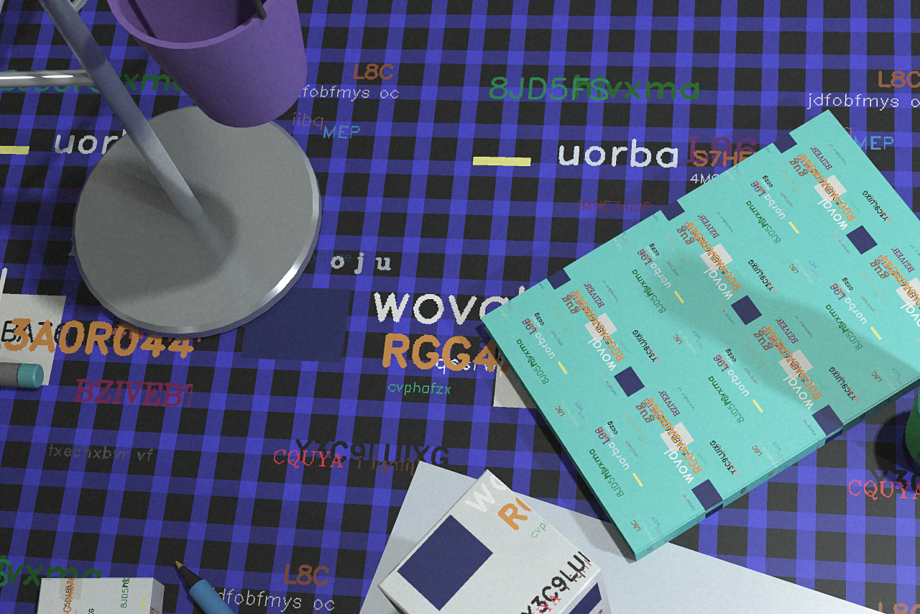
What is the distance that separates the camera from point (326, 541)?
2.994 feet

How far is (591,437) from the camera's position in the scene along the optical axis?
2.946 ft

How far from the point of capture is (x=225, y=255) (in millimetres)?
975

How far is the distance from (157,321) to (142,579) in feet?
0.514

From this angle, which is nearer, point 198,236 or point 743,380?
point 743,380

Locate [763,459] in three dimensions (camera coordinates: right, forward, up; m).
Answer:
(0.164, 0.880, -0.082)

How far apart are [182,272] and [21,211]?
0.412 feet

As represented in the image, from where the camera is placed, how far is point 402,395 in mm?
940

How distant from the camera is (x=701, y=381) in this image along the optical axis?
0.902m

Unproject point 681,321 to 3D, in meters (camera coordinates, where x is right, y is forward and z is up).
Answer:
(0.125, 0.917, -0.008)

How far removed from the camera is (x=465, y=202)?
98.3cm

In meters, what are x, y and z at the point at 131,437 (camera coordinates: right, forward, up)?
(-0.192, 0.953, -0.076)

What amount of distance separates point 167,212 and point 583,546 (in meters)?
0.325

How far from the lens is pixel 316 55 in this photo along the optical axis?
103.7cm

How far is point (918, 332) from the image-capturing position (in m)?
0.896

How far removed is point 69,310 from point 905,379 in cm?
49.2

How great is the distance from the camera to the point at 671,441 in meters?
0.891

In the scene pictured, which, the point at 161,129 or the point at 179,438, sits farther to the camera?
the point at 161,129

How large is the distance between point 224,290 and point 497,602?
1.142ft

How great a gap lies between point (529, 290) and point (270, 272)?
155 millimetres
